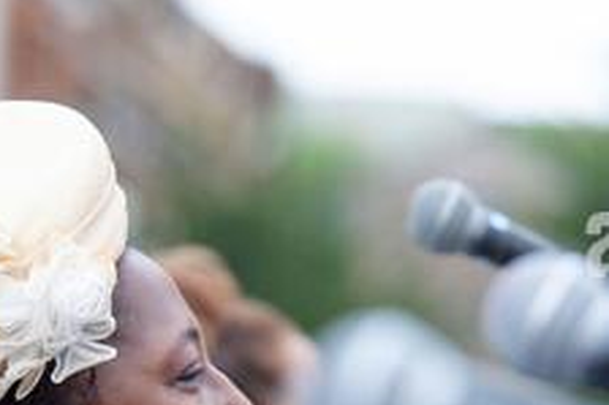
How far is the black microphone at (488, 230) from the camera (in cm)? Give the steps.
Edges: (425, 181), (536, 254)
True size across the line of sight ≈ 11.8 cm
Apparent size = √((536 − 425)² + (254 − 181)²) = 133 px
Focal length ≈ 4710 px
Distance from the camera = focal length × true size ÷ apparent size = 4710 × 11.8 ÷ 133 = 417.9 cm
